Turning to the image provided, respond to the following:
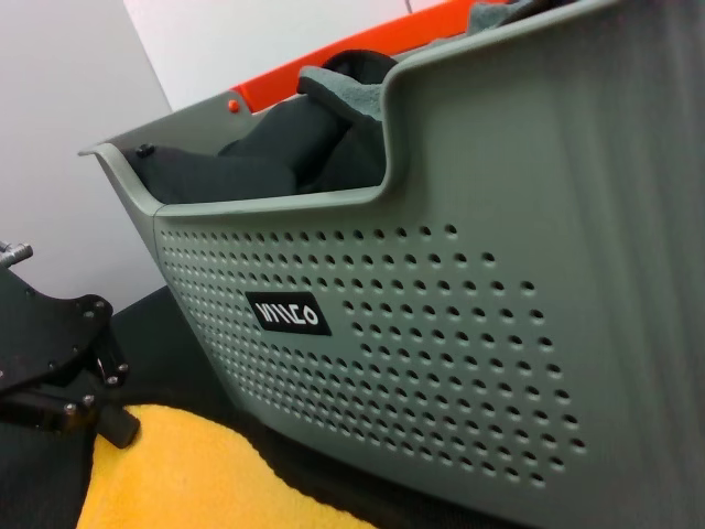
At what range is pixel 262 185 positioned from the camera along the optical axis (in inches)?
12.08

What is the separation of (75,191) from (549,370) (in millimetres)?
664

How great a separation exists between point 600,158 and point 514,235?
35mm

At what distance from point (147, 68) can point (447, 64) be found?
2.327ft

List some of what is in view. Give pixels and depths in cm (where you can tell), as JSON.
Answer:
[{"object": "towel", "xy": [188, 475]}, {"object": "box", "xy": [463, 332], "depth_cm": 23.1}]

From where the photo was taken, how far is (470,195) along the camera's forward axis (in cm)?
19.5

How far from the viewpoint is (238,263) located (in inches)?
12.22

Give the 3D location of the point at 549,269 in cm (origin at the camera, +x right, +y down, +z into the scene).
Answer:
(5.4, 0.1, 19.3)

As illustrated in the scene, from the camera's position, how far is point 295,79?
49.5 centimetres

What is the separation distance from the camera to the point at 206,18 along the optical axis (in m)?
0.688

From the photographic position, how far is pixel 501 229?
195 mm

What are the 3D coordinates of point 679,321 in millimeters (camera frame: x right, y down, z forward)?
(88, 15, 185)

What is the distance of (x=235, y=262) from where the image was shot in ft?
1.029

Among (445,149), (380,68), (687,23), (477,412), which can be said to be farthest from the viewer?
(380,68)

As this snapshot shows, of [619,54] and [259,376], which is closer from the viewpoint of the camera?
[619,54]

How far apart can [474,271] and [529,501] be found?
106 millimetres

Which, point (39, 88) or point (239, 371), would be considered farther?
point (39, 88)

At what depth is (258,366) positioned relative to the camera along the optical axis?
0.361m
